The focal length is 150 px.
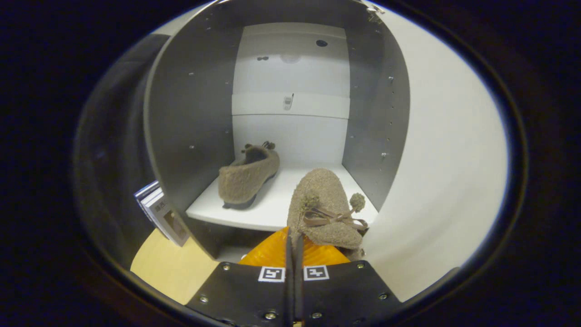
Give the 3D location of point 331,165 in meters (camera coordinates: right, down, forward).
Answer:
(0.112, -0.012, 0.438)

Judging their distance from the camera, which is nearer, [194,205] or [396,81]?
[396,81]

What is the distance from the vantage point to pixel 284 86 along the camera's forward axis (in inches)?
14.03

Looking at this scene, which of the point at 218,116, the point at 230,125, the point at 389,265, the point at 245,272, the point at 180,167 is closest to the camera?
the point at 245,272

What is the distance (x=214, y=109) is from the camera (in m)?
0.283

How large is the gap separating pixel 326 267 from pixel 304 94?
42.7cm

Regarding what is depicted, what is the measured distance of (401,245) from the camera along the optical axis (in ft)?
0.427

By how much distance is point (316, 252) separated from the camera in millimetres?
93

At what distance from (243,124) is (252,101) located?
0.080m

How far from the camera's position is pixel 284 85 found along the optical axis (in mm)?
355

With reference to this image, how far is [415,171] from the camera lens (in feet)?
0.441

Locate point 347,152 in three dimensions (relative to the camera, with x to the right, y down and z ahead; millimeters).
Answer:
(154, -55, 407)

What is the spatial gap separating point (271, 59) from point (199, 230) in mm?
538

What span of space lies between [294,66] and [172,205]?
1.562ft

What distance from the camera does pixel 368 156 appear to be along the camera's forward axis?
289mm

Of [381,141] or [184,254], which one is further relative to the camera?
[184,254]

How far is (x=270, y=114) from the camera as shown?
0.390 m

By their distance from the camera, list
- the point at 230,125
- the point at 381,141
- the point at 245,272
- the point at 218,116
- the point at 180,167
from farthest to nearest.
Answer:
the point at 230,125 > the point at 218,116 > the point at 381,141 > the point at 180,167 > the point at 245,272

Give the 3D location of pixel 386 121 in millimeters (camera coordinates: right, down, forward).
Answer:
(162, -97, 215)

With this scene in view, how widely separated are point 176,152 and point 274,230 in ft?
0.695

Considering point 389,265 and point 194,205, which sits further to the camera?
point 194,205

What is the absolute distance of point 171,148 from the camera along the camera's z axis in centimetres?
17.1

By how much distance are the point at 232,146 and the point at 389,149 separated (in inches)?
16.01
